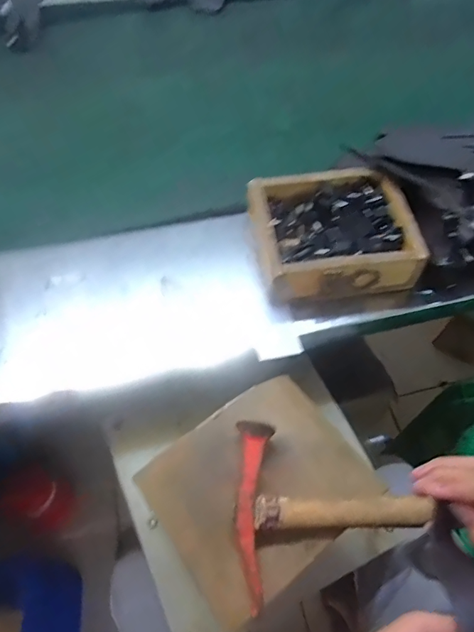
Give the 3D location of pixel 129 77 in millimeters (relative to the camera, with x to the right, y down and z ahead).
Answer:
(-176, -394, 778)

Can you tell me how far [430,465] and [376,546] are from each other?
234 mm

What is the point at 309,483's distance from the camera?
40.2 centimetres

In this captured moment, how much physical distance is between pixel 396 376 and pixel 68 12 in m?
1.248

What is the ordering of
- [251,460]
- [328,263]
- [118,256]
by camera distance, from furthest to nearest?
[118,256], [328,263], [251,460]

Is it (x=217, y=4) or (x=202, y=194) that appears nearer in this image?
(x=202, y=194)

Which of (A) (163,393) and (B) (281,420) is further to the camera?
(A) (163,393)

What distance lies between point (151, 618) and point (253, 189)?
0.542 metres

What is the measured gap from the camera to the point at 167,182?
0.778 metres

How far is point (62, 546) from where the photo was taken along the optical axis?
3.486 feet

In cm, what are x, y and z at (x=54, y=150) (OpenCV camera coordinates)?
(-28.8, -26.1, 75.0)

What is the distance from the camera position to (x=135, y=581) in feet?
2.012

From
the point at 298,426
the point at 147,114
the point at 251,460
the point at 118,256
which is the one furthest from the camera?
the point at 147,114

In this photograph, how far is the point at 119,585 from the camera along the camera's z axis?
0.622 m

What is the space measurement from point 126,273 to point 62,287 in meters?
0.076

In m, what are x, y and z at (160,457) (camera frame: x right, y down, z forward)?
(-0.064, 0.120, 0.386)

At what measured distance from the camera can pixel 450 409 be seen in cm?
74.1

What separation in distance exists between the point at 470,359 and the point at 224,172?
3.255 ft

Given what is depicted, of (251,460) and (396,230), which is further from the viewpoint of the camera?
(396,230)

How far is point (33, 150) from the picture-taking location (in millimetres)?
744

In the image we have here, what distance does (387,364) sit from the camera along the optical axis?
1441 millimetres

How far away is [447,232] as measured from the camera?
502 millimetres

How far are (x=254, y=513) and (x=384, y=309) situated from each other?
0.304m
